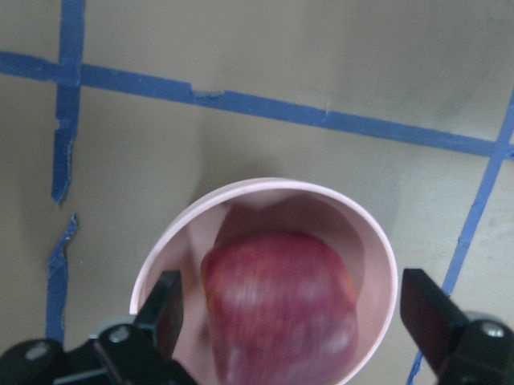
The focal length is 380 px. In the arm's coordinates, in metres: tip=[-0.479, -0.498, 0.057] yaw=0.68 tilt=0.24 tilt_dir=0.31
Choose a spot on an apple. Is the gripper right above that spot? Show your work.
Apple: at (279, 290)
Spot straight below the gripper: (290, 282)
Gap right in the picture ~ -0.005 m
Gap up in the picture ~ -0.002 m
Picture right, in the arm's axes = (cos(yaw), sin(yaw)) = (cos(0.68), sin(0.68)) = (0.778, 0.629)
Picture up, in the arm's axes = (-sin(yaw), cos(yaw)) = (-0.629, 0.778)
Move = gap right * picture right + gap up * picture up = -0.005 * (0.778, 0.629) + (-0.002) * (-0.629, 0.778) = (-0.003, -0.005) m
Target = tip + move = (-0.479, -0.498) + (-0.003, -0.005) = (-0.482, -0.503) m
Length of the move = sqrt((-0.003)**2 + (-0.005)**2) = 0.006 m
Lined up (within 0.02 m)? 0.006 < 0.02, so yes
